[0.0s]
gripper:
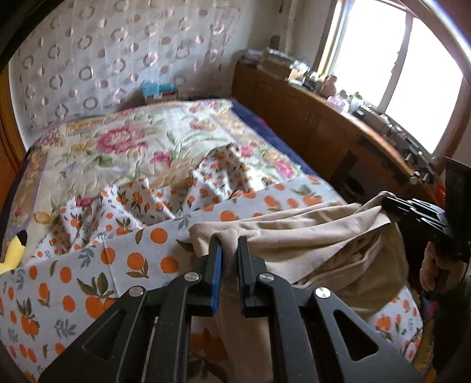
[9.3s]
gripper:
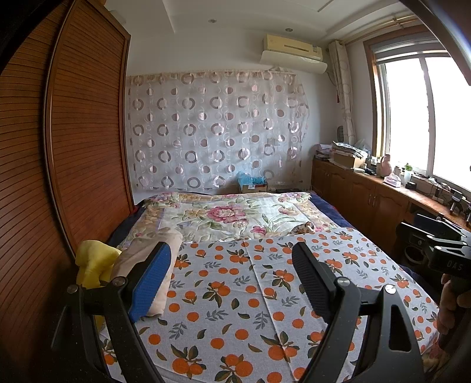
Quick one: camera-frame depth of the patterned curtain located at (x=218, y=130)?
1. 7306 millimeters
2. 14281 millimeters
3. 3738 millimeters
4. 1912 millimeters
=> 4
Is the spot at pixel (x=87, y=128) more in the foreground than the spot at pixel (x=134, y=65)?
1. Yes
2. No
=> 1
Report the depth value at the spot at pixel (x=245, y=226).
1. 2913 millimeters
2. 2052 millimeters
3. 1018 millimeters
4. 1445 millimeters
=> 3
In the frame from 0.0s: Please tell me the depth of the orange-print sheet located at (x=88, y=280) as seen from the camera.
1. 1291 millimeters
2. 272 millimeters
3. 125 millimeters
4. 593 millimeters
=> 3
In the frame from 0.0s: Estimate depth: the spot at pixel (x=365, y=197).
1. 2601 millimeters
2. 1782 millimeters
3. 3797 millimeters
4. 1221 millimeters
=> 4
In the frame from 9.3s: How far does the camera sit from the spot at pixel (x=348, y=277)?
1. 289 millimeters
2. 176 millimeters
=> 1
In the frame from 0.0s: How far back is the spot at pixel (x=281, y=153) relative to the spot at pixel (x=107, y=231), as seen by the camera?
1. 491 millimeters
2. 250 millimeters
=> 1
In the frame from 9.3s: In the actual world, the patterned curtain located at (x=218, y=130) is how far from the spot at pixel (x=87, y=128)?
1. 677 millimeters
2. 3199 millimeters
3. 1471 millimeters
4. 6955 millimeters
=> 3
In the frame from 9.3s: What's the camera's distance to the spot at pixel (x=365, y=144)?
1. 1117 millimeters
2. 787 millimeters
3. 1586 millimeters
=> 3
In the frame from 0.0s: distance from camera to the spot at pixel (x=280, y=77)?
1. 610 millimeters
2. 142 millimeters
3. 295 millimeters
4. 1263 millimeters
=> 4
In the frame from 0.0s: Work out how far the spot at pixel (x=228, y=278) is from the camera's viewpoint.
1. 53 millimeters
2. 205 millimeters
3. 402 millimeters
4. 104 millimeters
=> 4
